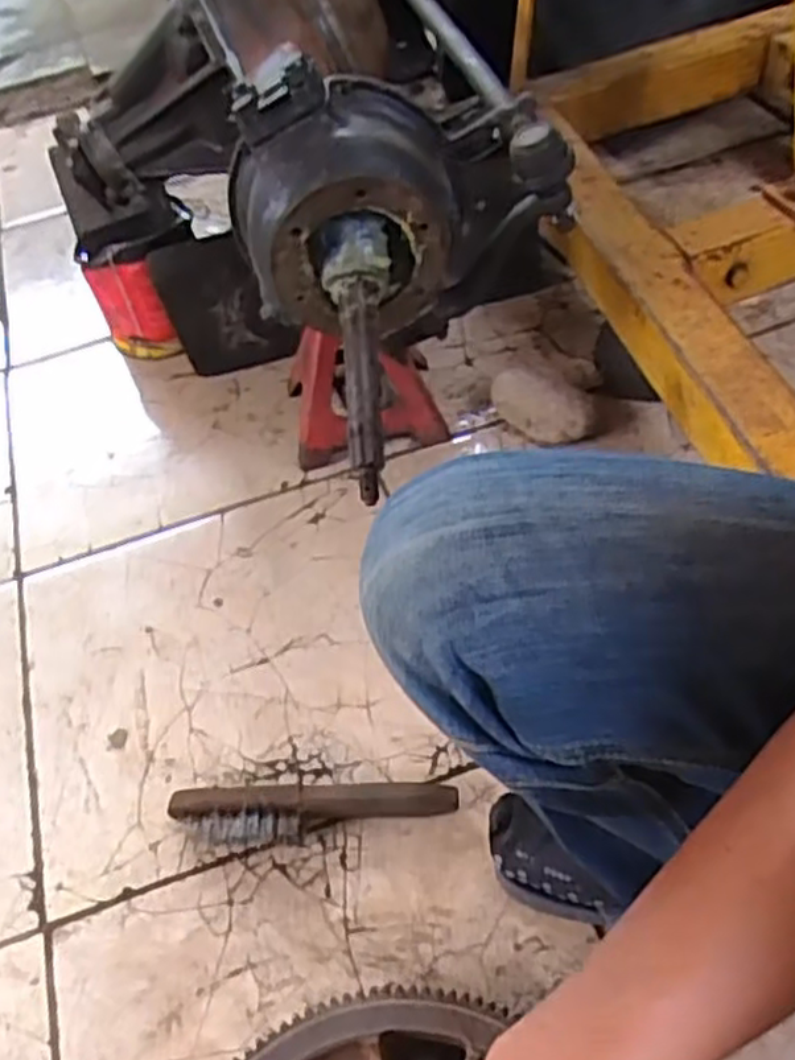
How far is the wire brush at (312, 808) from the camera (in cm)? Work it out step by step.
Opposite edges: (167, 812), (457, 807)
True span parallel to the image plane ≈ 24.2 cm
Span in pixels = √((457 − 167)² + (812 − 807)²) = 290 px
Focal length ≈ 900 px
Depth = focal length × true span ÷ span in pixels = 900 × 24.2 ÷ 290 = 75.1 cm
